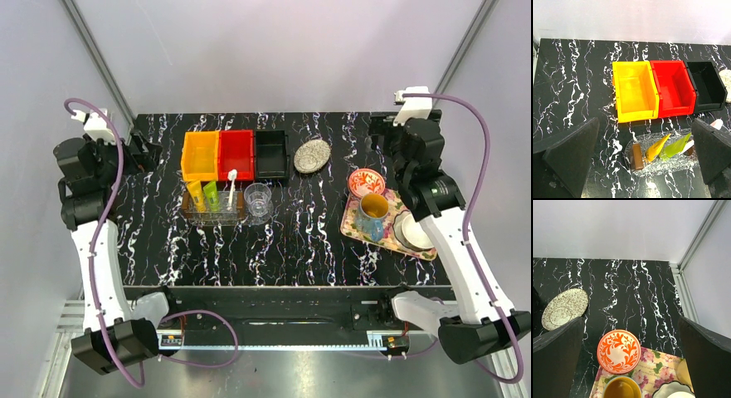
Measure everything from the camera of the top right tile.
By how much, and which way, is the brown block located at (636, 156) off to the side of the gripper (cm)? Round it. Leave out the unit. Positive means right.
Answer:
-2
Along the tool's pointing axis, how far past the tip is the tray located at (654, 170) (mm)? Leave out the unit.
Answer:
59
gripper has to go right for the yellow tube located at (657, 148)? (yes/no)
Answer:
Yes
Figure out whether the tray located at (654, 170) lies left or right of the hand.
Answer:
right
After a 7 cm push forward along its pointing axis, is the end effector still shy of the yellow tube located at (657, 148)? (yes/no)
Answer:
No
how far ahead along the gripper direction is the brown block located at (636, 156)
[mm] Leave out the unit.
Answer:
63
